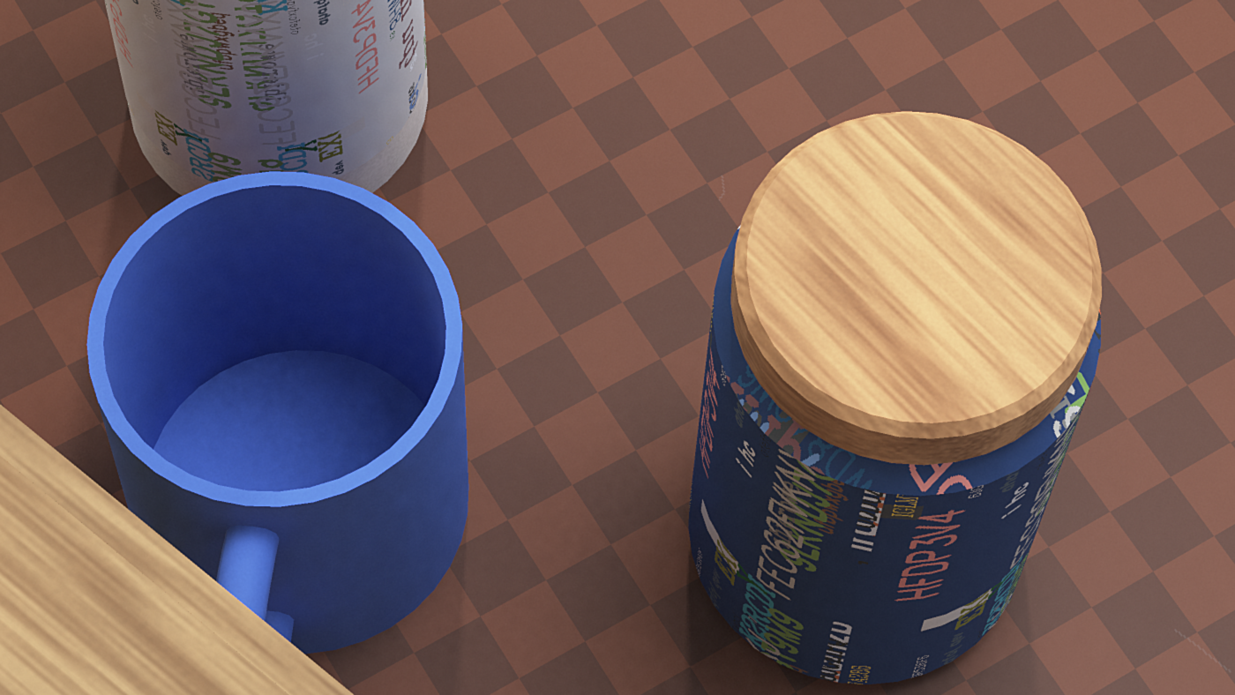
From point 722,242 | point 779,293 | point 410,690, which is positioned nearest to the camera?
point 779,293

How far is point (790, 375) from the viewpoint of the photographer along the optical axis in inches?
21.52

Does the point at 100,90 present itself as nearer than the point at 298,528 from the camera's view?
No

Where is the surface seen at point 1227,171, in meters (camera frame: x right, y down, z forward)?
(0.135, -0.039, 0.706)

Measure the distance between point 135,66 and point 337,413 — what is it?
0.083 metres

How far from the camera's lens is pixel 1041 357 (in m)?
0.548

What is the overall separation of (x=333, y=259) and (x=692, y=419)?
8.9cm

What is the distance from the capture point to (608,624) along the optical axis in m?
0.655

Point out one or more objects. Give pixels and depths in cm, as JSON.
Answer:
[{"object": "jar", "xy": [889, 393], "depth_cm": 54.5}]

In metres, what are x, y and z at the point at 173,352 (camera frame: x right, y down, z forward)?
(-0.090, 0.001, 0.649)

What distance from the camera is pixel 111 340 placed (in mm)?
607

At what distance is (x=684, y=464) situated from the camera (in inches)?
26.44

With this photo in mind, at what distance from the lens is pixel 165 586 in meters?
0.310

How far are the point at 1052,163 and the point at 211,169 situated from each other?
185 millimetres

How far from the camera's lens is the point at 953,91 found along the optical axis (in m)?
0.713

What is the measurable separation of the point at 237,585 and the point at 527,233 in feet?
0.457

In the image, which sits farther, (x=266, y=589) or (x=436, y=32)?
(x=436, y=32)

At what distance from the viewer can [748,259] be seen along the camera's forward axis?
555 mm
